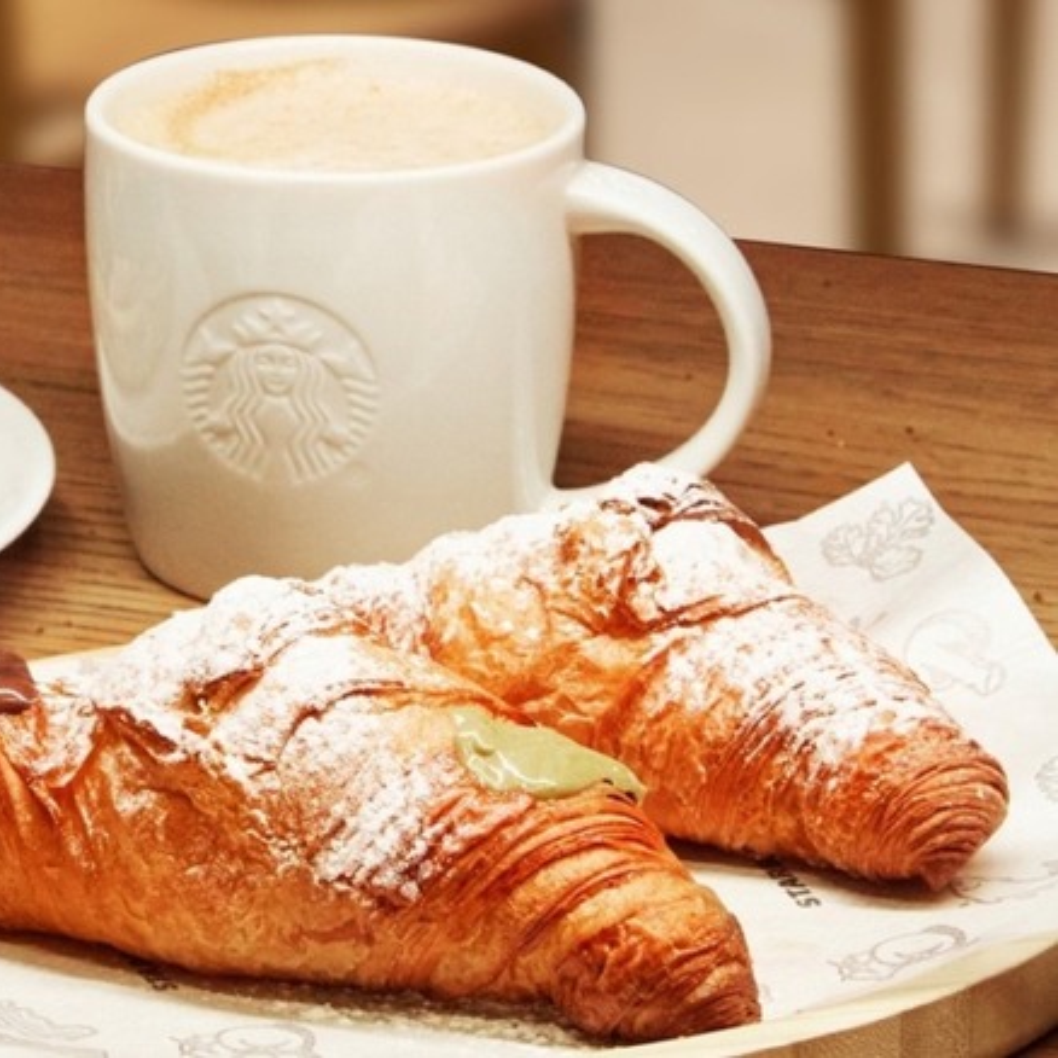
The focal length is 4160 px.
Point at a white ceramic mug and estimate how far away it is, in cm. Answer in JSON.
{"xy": [356, 303], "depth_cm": 75.7}
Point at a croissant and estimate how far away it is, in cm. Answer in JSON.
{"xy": [266, 834], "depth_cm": 64.1}
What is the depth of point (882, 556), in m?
0.752
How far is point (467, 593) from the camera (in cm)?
69.0
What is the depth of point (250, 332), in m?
0.764
